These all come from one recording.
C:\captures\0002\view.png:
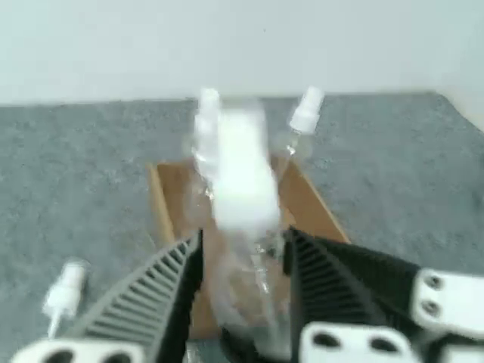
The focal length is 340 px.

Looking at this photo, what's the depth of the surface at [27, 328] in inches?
12 inches
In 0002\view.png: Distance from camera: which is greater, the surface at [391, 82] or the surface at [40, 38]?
The surface at [391, 82]
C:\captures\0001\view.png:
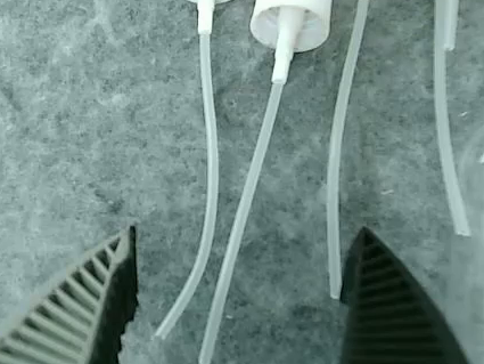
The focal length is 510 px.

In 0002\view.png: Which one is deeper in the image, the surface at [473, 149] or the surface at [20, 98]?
The surface at [473, 149]
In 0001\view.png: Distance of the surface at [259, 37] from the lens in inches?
6 inches
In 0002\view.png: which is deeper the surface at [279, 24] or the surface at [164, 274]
The surface at [279, 24]
